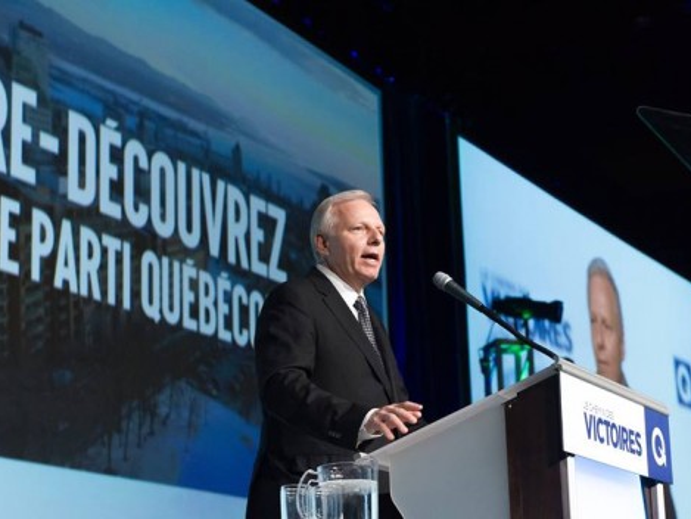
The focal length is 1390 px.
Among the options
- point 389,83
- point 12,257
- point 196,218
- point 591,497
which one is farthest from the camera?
point 389,83

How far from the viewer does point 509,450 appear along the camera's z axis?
2.27m

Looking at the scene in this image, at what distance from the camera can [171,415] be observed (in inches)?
151

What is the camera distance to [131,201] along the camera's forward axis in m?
3.79

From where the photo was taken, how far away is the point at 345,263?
9.37 ft

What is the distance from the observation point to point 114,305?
12.1 feet

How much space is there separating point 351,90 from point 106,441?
1.88 m

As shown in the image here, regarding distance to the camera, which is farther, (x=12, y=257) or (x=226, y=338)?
(x=226, y=338)

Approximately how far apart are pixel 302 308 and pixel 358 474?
0.68m

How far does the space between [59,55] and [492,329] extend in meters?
2.51

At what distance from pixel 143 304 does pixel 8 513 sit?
76 cm

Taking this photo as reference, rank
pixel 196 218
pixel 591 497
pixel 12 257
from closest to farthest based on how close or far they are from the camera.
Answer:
pixel 591 497 < pixel 12 257 < pixel 196 218

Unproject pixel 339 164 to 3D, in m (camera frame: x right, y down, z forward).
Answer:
(-0.02, -0.33, 4.83)

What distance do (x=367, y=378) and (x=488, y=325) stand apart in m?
2.85

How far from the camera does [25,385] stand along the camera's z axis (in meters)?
3.37

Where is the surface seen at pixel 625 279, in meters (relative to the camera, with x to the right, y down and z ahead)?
(1.33, 0.09, 6.55)

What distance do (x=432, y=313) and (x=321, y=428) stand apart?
9.77 feet

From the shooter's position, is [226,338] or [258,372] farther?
[226,338]

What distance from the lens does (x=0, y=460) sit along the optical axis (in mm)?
3250

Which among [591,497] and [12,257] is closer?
[591,497]

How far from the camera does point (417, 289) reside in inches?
211

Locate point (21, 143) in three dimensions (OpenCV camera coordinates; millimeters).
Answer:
(-798, -285, 3435)

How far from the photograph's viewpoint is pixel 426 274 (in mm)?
5415
